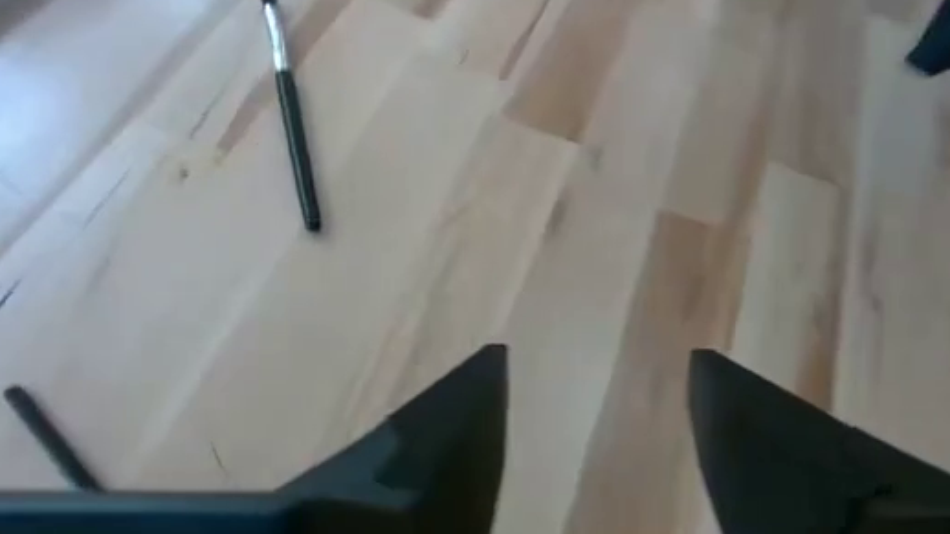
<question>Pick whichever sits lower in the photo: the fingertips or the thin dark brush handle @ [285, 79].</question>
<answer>The fingertips.</answer>
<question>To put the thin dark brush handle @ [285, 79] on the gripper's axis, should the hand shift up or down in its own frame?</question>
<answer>Up.</answer>
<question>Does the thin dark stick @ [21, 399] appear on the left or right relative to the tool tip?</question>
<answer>Left.</answer>
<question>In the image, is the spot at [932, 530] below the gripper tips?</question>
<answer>Yes.</answer>
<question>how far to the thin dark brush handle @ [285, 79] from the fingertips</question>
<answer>Roughly 231 mm.</answer>
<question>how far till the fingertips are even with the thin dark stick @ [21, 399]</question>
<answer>Roughly 69 mm.</answer>
